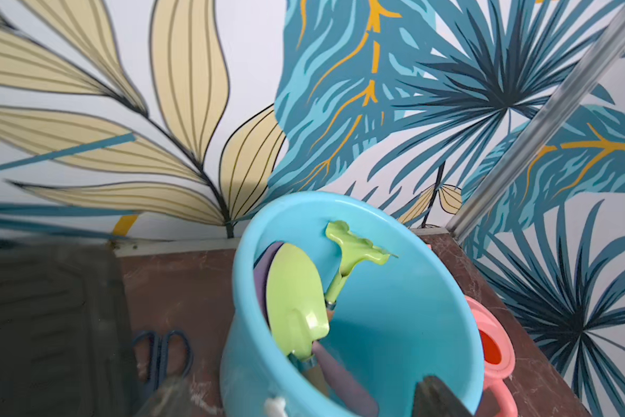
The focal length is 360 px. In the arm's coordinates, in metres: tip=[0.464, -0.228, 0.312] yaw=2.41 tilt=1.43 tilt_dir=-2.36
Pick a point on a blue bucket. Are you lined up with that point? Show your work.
Blue bucket: at (405, 334)
Spot straight below the gripper: below the picture
Gap right in the picture ≈ 0.190 m
Gap up in the picture ≈ 0.168 m
Picture right, in the arm's axes = (cos(yaw), sin(yaw)) = (cos(2.41), sin(2.41)) = (-0.744, 0.668)
Picture up, in the arm's axes = (-sin(yaw), cos(yaw)) = (-0.668, -0.744)
Move = gap right × picture right + gap up × picture up = 0.190 × (-0.744, 0.668) + 0.168 × (-0.668, -0.744) = (-0.254, 0.002) m
Target = tip + move = (0.464, -0.228) + (-0.254, 0.002) = (0.210, -0.226) m
Distance to move = √((-0.254)² + 0.002²) = 0.254 m
Lined up (within 0.02 m)? 0.254 ≥ 0.02, so no
